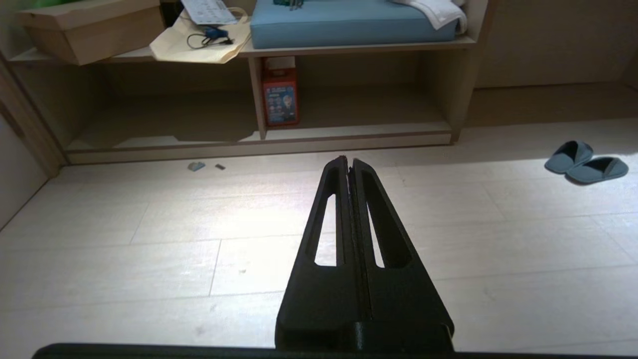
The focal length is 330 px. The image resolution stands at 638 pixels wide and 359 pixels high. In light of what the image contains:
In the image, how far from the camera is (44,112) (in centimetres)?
117.2

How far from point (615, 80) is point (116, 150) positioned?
2578mm

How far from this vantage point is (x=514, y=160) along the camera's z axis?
1.30m

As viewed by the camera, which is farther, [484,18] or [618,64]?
[618,64]

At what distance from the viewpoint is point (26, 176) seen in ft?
3.75

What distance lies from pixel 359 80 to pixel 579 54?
1.18 m

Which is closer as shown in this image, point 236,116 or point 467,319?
point 467,319

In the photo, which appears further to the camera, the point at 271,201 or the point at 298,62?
the point at 298,62

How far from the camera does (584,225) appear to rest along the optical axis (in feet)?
3.38

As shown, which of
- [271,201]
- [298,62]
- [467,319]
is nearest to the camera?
[467,319]

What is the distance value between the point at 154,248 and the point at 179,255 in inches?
3.59

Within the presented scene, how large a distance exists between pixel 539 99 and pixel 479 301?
53.11 inches

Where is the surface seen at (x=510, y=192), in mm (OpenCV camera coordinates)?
(683, 35, 1159)

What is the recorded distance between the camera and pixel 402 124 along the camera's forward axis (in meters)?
1.38

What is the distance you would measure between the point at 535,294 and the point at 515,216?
0.30m

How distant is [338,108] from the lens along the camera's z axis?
1.48 m

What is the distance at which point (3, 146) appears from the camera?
106.4 cm

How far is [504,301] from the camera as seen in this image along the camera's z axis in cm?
83.3

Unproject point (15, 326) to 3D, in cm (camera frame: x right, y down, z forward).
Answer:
(-76.8, 36.1, 80.2)

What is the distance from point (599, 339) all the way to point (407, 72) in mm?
1315

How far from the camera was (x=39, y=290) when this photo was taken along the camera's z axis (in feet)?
2.87

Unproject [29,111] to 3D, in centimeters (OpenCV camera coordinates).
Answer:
(-102.4, -25.0, 112.1)

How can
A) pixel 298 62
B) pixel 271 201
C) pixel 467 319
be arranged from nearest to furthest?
pixel 467 319, pixel 271 201, pixel 298 62
